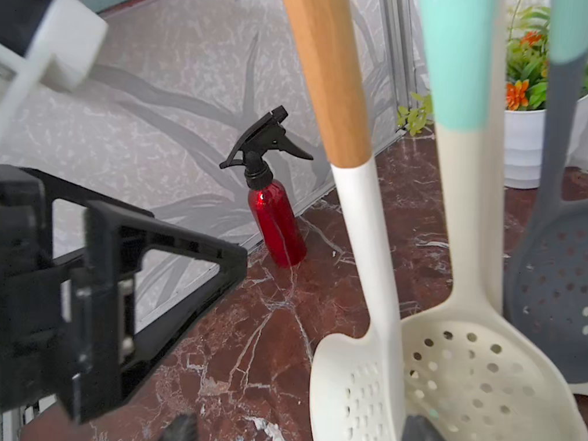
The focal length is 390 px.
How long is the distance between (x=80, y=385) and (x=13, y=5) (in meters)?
0.13

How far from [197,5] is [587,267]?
464mm

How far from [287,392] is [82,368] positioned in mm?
302

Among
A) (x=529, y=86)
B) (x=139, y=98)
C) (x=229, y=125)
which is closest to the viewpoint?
(x=529, y=86)

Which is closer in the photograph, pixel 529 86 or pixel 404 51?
pixel 529 86

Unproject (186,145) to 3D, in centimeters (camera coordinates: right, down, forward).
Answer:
(-14.8, -9.6, 53.5)

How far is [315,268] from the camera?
19.73 inches

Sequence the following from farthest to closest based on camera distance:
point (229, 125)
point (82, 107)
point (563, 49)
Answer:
1. point (229, 125)
2. point (82, 107)
3. point (563, 49)

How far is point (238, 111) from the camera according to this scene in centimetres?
55.6

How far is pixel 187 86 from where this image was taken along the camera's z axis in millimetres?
503

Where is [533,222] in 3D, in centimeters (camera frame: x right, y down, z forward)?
(11.1, 0.1, 18.1)

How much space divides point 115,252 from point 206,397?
34.0 cm

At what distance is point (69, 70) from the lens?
0.15 m

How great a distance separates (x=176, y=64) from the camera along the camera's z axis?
48.5 centimetres

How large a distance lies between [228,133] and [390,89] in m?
0.31

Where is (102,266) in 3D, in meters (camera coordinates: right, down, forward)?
(-0.062, 0.014, 0.128)

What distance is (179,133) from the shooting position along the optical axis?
521 millimetres

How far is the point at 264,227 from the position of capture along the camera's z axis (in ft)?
1.59

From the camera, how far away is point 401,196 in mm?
545

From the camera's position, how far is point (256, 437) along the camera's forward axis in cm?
37.8

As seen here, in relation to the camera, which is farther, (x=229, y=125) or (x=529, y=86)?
(x=229, y=125)

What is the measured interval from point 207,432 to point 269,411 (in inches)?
2.55

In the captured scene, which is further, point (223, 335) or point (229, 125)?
point (229, 125)
